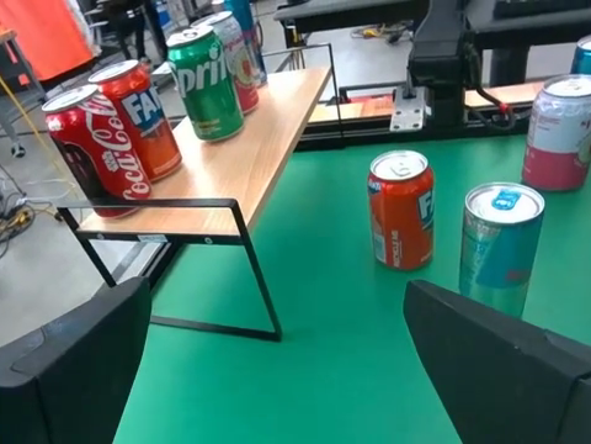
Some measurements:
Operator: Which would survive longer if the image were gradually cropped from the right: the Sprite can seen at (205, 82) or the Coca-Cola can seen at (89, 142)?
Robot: The Coca-Cola can.
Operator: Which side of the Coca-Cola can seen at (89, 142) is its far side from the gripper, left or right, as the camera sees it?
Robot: Left.
